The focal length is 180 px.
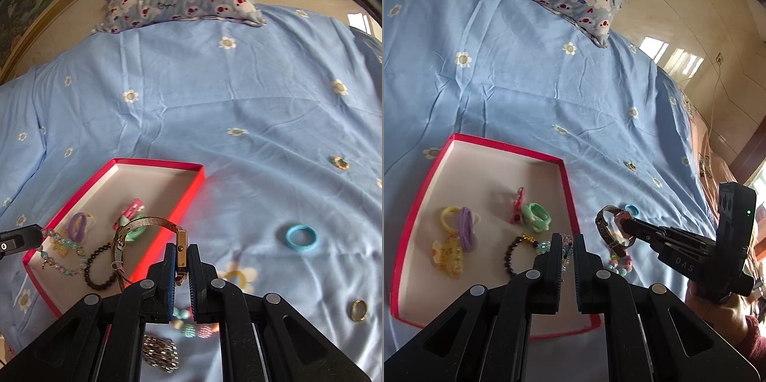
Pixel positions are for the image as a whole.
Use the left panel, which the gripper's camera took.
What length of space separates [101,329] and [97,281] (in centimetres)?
15.9

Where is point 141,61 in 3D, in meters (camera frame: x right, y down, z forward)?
(-0.141, -0.401, 0.434)

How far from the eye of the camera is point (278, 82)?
360 millimetres

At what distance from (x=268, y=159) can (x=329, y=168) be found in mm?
114

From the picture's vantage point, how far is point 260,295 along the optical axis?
5.62 inches

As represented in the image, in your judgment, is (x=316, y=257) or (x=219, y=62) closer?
(x=316, y=257)

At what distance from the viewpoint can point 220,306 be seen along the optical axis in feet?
0.219

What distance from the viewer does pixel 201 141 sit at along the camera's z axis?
0.366 meters

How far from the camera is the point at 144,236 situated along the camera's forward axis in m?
0.225

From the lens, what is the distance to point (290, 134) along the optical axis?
0.323m

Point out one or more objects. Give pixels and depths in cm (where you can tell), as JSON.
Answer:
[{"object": "red box", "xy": [187, 188]}, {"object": "watch", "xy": [146, 235], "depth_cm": 22.7}, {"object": "beaded bracelet", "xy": [64, 252]}]

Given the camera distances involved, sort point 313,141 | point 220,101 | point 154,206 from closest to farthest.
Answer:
point 154,206
point 313,141
point 220,101

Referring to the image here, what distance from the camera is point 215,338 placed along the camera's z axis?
116 millimetres

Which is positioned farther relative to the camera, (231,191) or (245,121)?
(245,121)

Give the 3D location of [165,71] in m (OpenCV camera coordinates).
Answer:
(-0.067, -0.349, 0.440)

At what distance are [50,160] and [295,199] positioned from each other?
0.819m

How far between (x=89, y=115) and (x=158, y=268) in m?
0.627

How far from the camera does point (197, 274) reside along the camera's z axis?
3.34 inches
